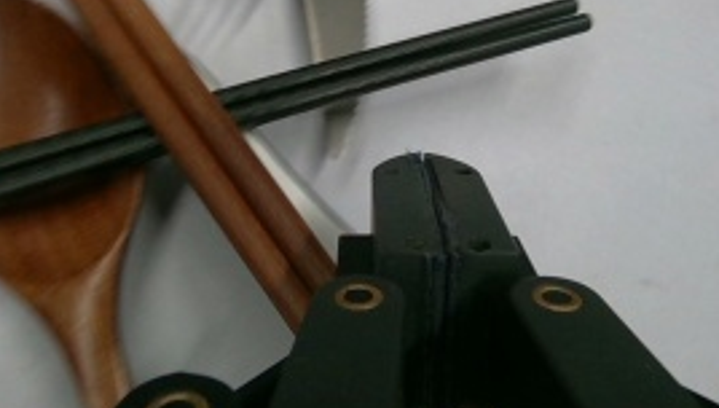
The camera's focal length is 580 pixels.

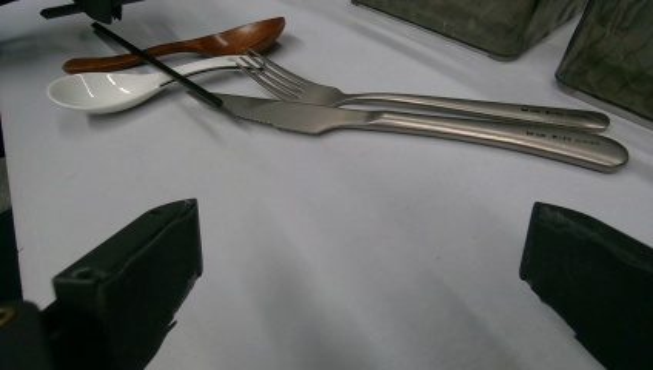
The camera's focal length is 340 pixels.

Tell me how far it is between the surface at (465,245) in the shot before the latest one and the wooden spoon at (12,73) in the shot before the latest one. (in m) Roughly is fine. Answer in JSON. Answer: {"result_m": 0.10}
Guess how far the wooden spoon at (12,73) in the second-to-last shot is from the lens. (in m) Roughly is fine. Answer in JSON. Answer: {"result_m": 0.12}
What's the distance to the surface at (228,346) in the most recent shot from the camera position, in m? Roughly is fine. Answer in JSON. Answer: {"result_m": 0.12}
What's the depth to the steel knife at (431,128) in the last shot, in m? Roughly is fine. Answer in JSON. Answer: {"result_m": 0.16}
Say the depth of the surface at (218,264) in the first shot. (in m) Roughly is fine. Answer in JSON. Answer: {"result_m": 0.13}
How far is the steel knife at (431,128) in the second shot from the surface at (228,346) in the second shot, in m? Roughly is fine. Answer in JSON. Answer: {"result_m": 0.13}
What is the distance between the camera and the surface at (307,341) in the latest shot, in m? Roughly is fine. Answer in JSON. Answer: {"result_m": 0.11}
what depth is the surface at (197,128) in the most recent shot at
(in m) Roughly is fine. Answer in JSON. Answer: {"result_m": 0.20}
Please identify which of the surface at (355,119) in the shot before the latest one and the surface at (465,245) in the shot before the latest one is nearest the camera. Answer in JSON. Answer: {"result": "surface at (465,245) in the shot before the latest one"}
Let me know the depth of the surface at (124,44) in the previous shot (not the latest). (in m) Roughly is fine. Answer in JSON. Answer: {"result_m": 0.13}
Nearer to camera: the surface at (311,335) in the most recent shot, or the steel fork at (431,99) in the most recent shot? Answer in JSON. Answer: {"result": "surface at (311,335) in the most recent shot"}
